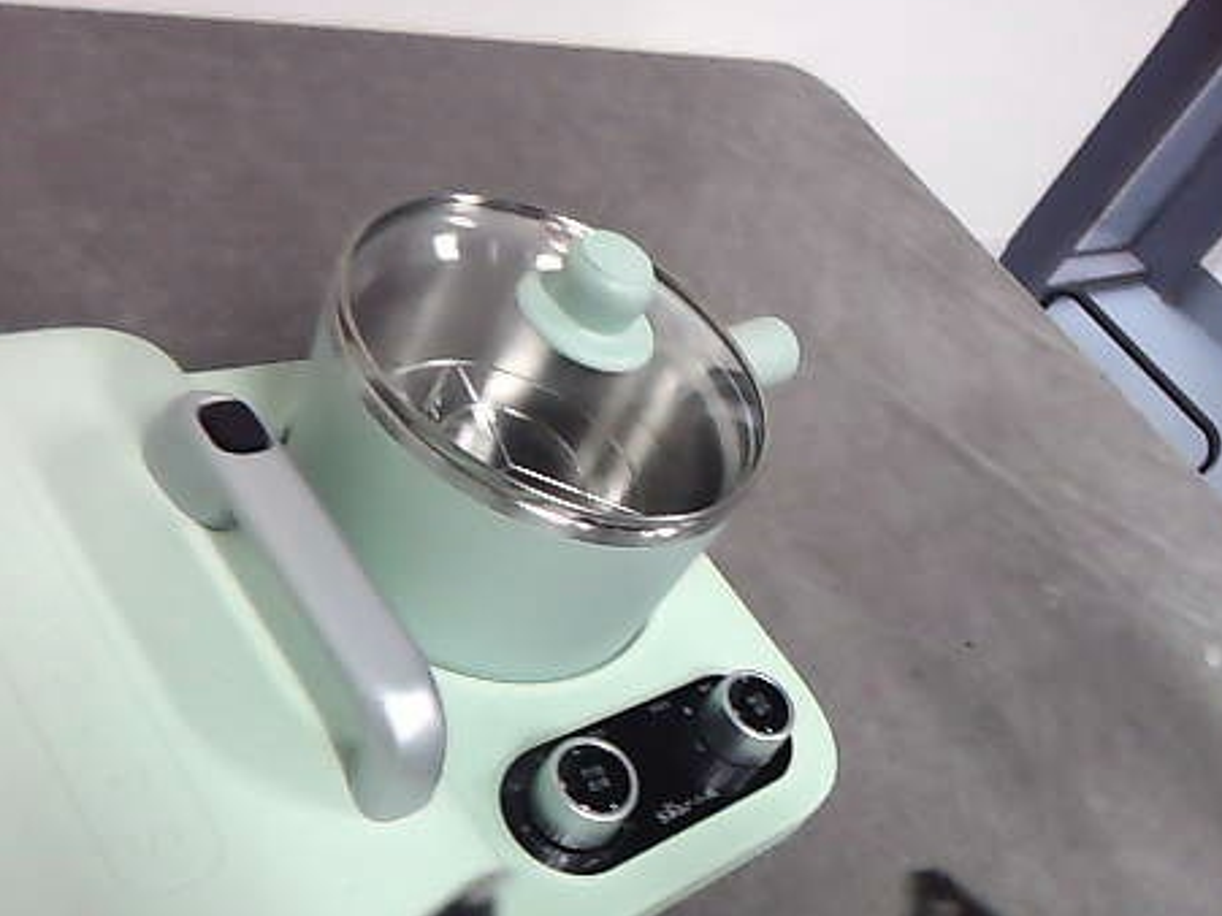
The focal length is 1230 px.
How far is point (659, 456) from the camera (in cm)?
46.9
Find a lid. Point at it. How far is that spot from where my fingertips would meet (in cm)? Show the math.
Where the fingertips would meet: at (718, 914), depth ≈ 12.3 cm
Lid: at (521, 345), depth ≈ 41.2 cm
Forward = object depth − fingertip depth = 41.2 − 12.3 = 28.9 cm
Right of the fingertips ≈ -6.4 cm
Down from the fingertips ≈ -12.1 cm
Straight-line distance = √(forward² + right² + down²) = √(28.9² + (-6.4)² + (-12.1)²) = 32.0 cm
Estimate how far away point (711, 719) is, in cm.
46.1
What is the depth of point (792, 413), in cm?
74.1
